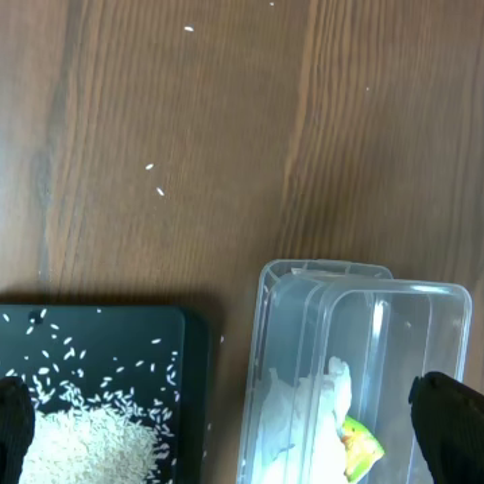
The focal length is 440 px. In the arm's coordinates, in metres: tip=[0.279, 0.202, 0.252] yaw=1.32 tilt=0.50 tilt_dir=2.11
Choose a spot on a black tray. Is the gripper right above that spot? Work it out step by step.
Black tray: at (112, 330)
Going straight down, the gripper lands at: (97, 251)
Offset right in the picture: about 0.010 m
Offset up in the picture: about -0.063 m
Picture right, in the arm's axes = (cos(yaw), sin(yaw)) = (cos(1.32), sin(1.32)) = (0.248, 0.969)
Picture up, in the arm's axes = (-sin(yaw), cos(yaw)) = (-0.969, 0.248)
Move = offset right * picture right + offset up * picture up = 0.010 * (0.248, 0.969) + (-0.063) * (-0.969, 0.248) = (0.064, -0.006) m
New position = tip + move = (0.279, 0.202) + (0.064, -0.006) = (0.343, 0.196) m
Length of the move = sqrt(0.064^2 + (-0.006)^2) = 0.064 m
Lined up (within 0.02 m)? 0.064 >= 0.02, so no
